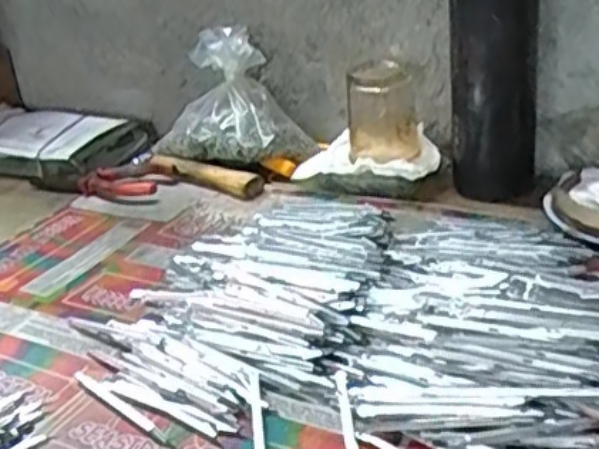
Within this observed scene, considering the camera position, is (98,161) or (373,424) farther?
(98,161)

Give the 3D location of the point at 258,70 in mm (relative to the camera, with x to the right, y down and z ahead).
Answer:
(-38, -142, 746)

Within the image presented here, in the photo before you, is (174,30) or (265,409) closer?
(265,409)

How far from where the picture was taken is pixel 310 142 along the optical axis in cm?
72.3

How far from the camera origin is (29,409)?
434 mm

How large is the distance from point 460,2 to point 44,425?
41.3cm

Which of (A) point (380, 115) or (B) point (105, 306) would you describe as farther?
(A) point (380, 115)

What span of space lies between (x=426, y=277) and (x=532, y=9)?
0.232m

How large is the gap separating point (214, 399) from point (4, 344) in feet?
0.554

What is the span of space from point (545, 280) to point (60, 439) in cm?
28.5

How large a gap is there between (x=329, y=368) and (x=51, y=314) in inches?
8.42

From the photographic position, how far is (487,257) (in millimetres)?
515

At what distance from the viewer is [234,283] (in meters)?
0.523

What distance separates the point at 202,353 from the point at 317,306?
0.075 meters

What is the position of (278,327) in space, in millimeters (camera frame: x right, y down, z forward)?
(-13, 61, 484)

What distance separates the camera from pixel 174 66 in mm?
807

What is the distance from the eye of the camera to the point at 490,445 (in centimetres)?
39.4

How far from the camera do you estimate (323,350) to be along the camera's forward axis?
18.52 inches

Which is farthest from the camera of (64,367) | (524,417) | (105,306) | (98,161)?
(98,161)

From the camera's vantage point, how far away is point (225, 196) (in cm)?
69.9

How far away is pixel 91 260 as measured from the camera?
62.9cm

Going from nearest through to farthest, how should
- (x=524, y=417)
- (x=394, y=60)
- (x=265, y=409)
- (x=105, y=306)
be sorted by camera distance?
(x=524, y=417) → (x=265, y=409) → (x=105, y=306) → (x=394, y=60)

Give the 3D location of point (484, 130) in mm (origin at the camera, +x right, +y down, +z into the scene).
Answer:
(144, -74, 640)
